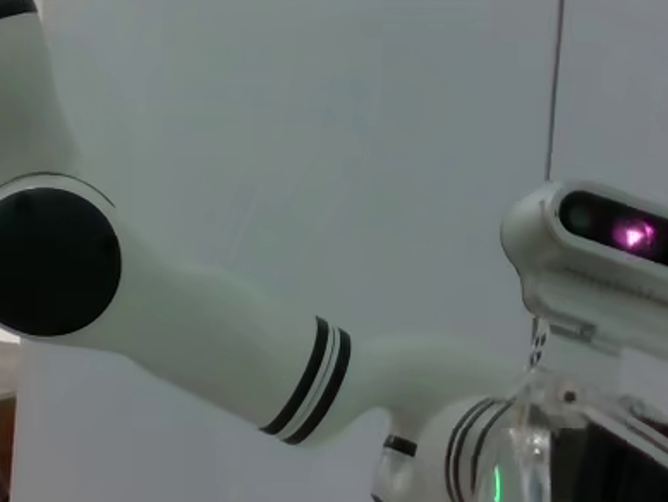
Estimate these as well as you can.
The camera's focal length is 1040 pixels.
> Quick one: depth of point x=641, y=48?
Approximately 738 mm.
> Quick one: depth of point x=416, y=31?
Approximately 745 mm.
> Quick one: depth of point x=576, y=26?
Approximately 739 mm.
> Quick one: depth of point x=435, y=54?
Approximately 745 mm.
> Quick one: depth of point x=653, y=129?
Approximately 740 mm.
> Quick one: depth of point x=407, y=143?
Approximately 751 mm.
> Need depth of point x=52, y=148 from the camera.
Approximately 419 mm.
